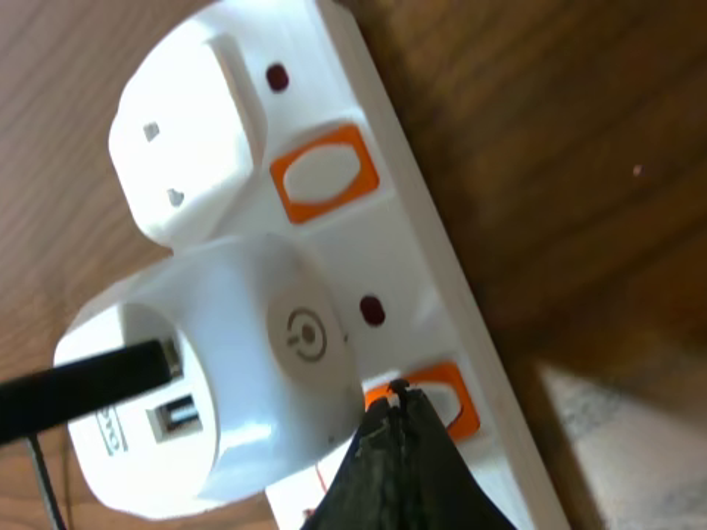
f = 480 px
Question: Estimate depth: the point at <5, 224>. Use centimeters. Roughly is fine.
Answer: 24

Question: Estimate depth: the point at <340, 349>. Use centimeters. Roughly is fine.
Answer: 9

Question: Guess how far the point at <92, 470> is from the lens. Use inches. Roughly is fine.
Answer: 4

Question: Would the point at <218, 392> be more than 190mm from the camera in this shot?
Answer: no

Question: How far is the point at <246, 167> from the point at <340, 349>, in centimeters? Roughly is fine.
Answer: 5

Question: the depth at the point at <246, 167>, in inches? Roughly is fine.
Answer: 4

